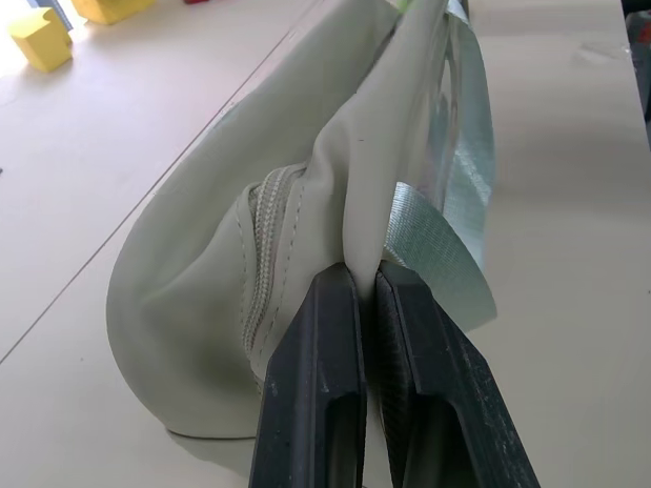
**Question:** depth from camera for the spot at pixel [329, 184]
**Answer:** Approximately 3.7 inches.

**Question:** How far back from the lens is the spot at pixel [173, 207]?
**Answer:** The depth is 4.8 inches.

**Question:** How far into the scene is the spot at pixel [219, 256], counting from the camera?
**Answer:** It's about 4.2 inches away.

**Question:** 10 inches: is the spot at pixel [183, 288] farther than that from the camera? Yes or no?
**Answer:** no

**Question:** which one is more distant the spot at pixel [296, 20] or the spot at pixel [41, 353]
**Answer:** Looks like the spot at pixel [296, 20].

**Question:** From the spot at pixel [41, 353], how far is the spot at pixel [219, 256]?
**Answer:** That's roughly 9.1 inches.

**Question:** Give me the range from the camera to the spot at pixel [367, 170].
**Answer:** It's about 3.7 inches away.

